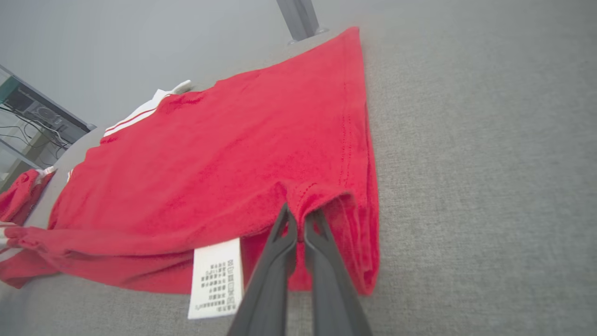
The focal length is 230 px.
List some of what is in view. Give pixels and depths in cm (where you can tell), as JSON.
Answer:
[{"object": "white care label", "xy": [216, 277]}, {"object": "red garment", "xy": [210, 163], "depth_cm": 20.4}]

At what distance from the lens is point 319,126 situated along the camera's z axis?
6.97 inches

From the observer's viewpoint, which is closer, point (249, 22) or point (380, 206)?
point (380, 206)

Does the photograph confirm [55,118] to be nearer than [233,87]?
No

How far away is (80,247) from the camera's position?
18.7 centimetres

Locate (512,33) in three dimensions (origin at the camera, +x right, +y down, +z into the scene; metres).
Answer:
(0.160, -0.115, 0.163)

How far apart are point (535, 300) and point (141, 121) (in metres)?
0.427

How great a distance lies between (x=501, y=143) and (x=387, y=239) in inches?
3.27

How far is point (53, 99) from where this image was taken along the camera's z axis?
0.819m

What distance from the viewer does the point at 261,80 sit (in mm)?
248

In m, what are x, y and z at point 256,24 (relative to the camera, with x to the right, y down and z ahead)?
(-0.099, -0.383, 0.535)

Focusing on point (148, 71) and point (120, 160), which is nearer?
point (120, 160)

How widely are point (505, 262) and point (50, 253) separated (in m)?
0.338

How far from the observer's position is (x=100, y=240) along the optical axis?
19.0cm

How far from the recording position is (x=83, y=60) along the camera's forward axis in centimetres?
66.5

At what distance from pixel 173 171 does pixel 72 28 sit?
2.399 feet

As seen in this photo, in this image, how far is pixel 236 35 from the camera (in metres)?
0.562

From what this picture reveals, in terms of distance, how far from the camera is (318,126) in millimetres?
177
